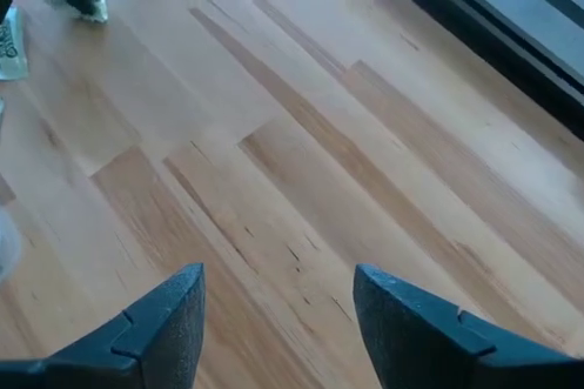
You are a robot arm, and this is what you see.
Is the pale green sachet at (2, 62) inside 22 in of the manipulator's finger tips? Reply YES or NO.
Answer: YES
